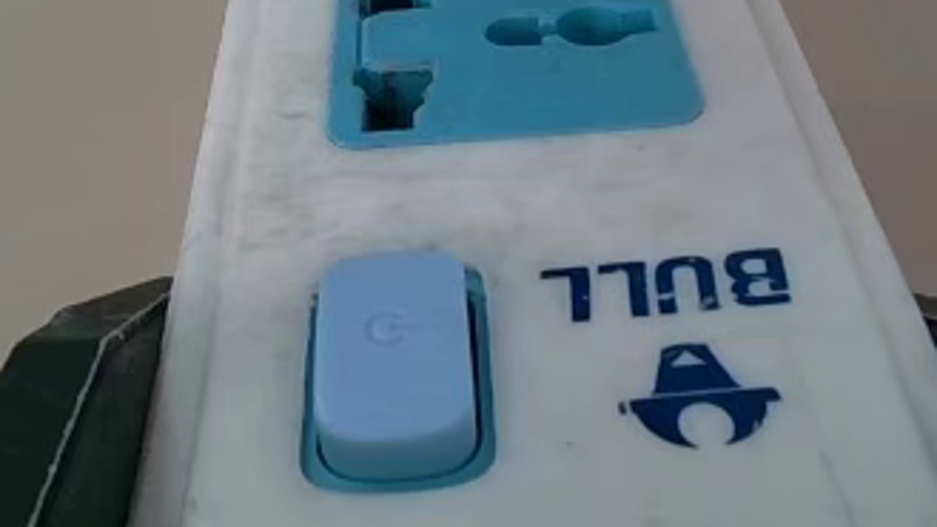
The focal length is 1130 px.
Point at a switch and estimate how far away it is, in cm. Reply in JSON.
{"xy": [391, 405], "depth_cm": 7.1}
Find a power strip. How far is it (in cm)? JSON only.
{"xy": [571, 482], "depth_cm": 7.0}
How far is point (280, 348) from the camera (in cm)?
7.8
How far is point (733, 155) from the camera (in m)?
0.090
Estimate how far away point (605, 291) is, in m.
0.080
